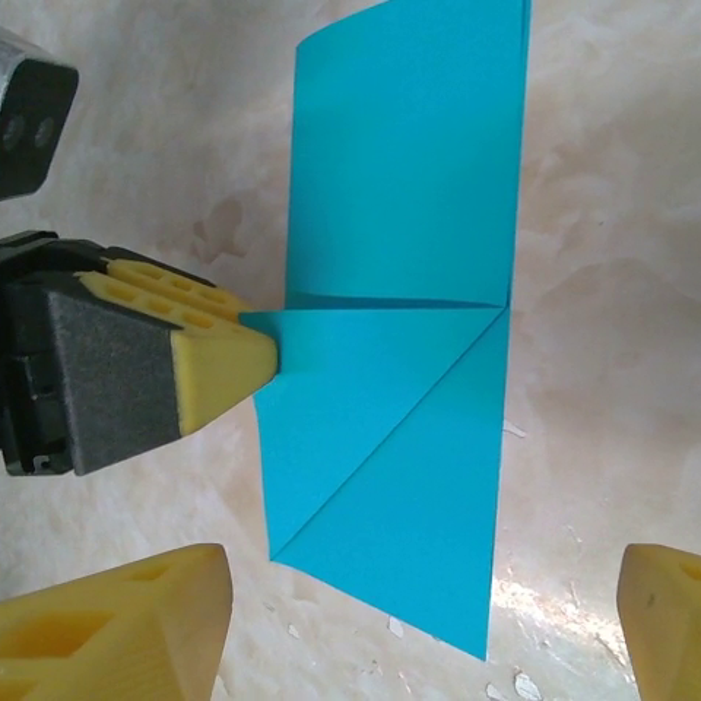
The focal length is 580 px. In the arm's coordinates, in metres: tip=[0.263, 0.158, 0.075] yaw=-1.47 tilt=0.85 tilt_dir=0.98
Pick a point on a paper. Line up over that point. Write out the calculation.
Paper: pixel (381, 408)
Going straight down, the gripper lands at: (595, 508)
Gap right in the image ≈ -0.070 m
Gap up in the image ≈ 0.023 m
Image right, in the arm's axes = (cos(yaw), sin(yaw)) = (cos(-1.47), sin(-1.47)) = (0.101, -0.995)
Image up, in the arm's axes = (-sin(yaw), cos(yaw)) = (0.995, 0.101)
Move = gap right × image right + gap up × image up = -0.070 × (0.101, -0.995) + 0.023 × (0.995, 0.101) = (0.016, 0.072) m
Target = tip + move = (0.263, 0.158) + (0.016, 0.072) = (0.279, 0.230) m
Length of the move = √(0.016² + 0.072²) = 0.074 m
Lined up to begin with (within 0.02 m)? 0.074 ≥ 0.02, so no
